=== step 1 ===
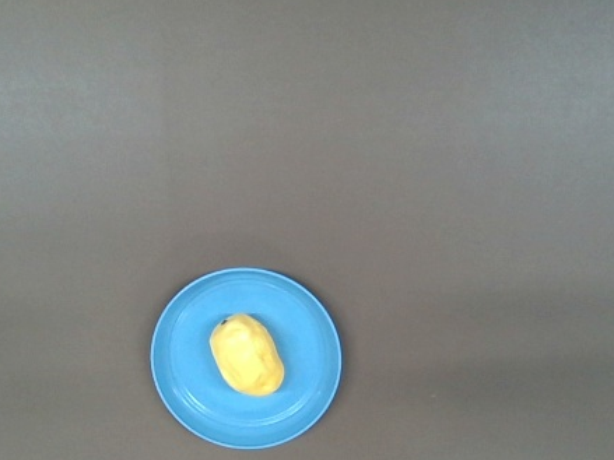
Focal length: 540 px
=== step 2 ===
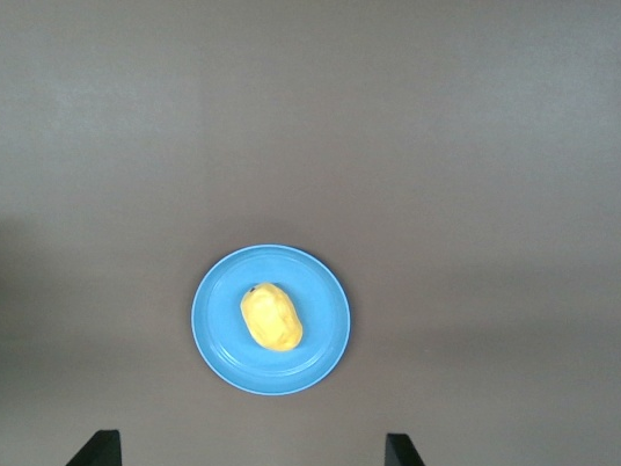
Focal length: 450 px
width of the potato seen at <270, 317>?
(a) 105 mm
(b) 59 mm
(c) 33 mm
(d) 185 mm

b

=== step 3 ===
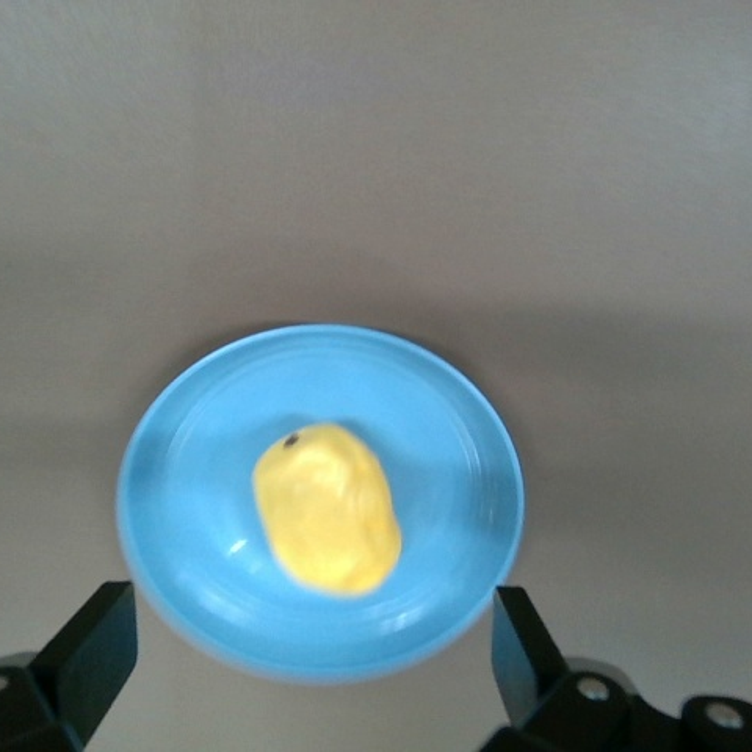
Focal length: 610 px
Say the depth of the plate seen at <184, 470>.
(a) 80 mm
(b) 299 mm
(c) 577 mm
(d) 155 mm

b

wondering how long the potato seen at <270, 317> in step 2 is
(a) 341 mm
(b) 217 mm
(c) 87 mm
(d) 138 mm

c

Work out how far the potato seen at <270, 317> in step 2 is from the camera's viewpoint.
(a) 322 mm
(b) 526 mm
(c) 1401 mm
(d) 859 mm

b

